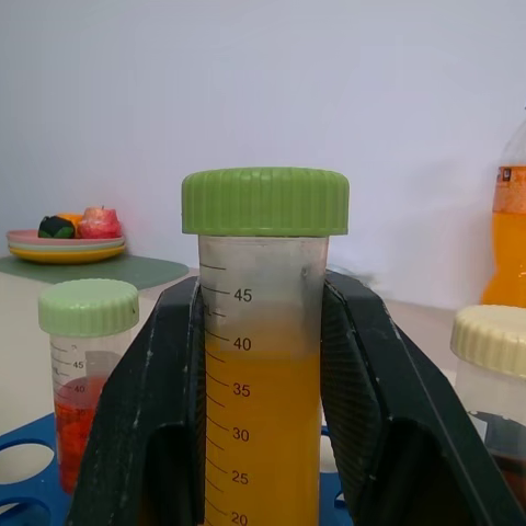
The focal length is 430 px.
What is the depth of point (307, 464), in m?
0.094
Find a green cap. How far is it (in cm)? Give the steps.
Position in the image: (236, 202)
Edge pixels: (182, 202), (347, 202)
Apparent size = 347 - 182 = 165 px
Physical size ≈ 3.3 cm
Distance from the camera = focal length × physical size / apparent size = 430 × 3.3 / 165 = 8.6 cm
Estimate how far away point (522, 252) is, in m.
0.407
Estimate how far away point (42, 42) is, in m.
0.815
